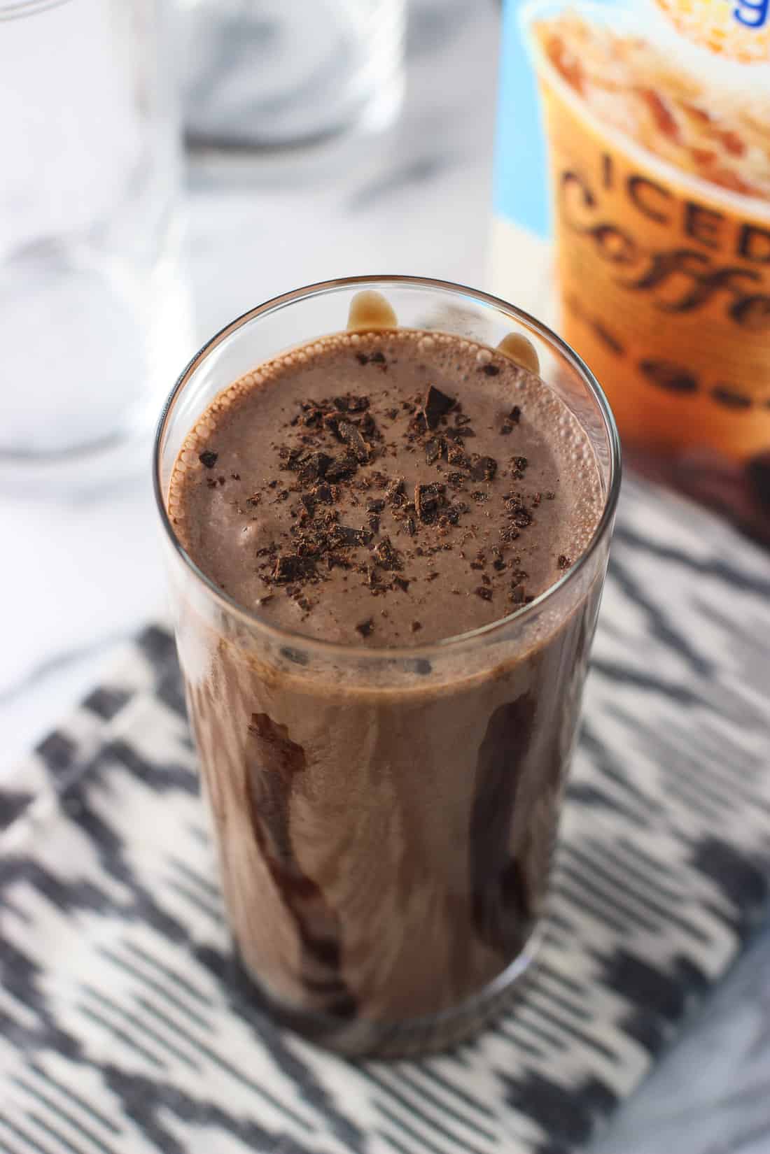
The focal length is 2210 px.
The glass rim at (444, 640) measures 7.8cm across.
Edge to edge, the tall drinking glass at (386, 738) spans 6.8cm.
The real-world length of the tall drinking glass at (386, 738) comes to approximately 14.1cm.
